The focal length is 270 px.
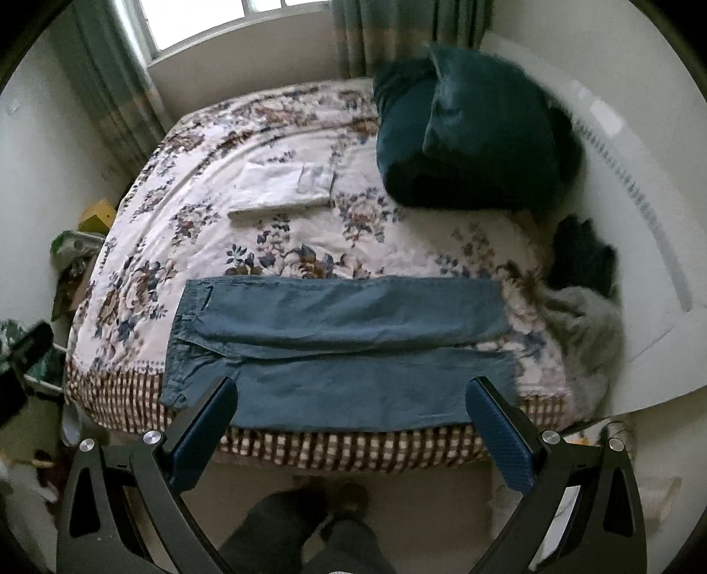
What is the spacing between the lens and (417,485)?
95.9cm

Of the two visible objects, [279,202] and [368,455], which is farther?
[279,202]

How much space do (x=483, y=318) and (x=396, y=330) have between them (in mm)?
247

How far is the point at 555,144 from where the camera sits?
2.209 feet

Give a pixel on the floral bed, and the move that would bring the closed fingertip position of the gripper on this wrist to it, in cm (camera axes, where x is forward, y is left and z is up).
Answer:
(146, 247), offset (71.2, 82.0, 23.7)

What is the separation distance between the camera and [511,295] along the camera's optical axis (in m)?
0.715

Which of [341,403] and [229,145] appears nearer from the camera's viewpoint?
[341,403]

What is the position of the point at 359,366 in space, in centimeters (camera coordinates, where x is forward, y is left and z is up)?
(64.1, -1.3, -16.1)

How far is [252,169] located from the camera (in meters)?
0.910

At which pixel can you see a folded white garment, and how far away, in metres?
[283,188], 0.842 metres

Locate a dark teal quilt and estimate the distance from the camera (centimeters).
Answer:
(469, 133), 62.7 centimeters

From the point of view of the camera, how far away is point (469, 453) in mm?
560

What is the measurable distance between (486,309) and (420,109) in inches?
26.72

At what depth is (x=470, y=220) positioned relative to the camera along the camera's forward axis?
2.679ft

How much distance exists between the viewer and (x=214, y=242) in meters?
0.823

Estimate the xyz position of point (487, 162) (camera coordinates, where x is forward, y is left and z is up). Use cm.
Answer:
(66.3, -39.2, 39.9)

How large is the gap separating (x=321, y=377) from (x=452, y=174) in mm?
700

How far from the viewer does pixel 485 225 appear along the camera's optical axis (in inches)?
31.88

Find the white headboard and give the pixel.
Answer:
(636, 247)

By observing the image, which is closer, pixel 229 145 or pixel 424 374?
pixel 424 374

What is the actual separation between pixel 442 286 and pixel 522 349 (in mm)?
294
